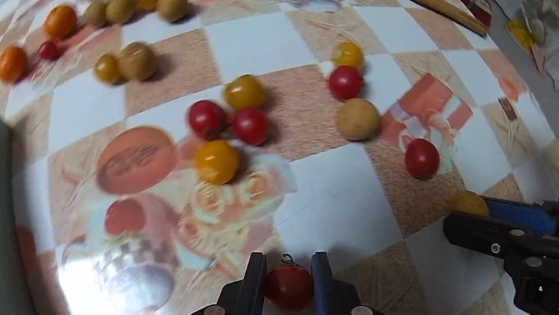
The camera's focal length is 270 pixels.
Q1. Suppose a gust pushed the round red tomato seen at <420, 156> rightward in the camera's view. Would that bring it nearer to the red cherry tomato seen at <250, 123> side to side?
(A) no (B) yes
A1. (A)

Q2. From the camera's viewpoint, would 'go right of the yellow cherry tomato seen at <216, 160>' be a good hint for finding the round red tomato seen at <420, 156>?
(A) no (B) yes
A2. (B)

